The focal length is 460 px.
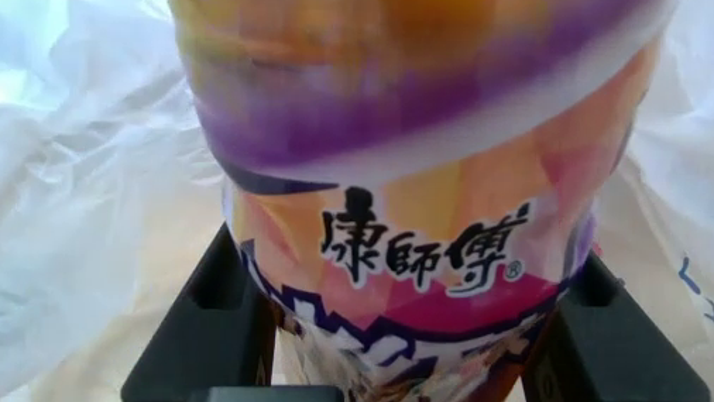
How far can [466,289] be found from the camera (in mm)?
66

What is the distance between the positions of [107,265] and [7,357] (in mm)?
56

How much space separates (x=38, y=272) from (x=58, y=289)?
0.53 inches

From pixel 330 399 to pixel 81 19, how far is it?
11.1cm

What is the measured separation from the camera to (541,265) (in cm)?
6.9

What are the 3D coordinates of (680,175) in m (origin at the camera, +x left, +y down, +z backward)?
(-0.113, -0.009, -0.161)

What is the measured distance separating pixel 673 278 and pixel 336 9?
217mm

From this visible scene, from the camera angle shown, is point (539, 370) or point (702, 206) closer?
point (539, 370)

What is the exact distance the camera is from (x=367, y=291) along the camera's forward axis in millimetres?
66

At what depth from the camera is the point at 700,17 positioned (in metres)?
0.110

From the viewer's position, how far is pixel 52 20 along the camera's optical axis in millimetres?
110

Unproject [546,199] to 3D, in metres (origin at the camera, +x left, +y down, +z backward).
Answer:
(-0.025, 0.000, -0.061)

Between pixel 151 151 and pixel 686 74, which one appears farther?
pixel 151 151

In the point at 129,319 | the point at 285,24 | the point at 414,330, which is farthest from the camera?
the point at 129,319

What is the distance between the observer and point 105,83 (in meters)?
0.127

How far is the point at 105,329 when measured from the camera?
188 millimetres

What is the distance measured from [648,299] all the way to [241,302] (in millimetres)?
201

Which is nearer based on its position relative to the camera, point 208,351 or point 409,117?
point 409,117

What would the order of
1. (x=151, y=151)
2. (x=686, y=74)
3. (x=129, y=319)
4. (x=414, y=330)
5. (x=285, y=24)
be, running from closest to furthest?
(x=285, y=24) → (x=414, y=330) → (x=686, y=74) → (x=151, y=151) → (x=129, y=319)

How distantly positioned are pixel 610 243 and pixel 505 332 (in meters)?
0.184

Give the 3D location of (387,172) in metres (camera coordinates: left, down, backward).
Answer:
(-0.004, -0.003, -0.055)

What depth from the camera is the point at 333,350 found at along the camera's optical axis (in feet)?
0.247

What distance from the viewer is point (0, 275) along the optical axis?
0.121m
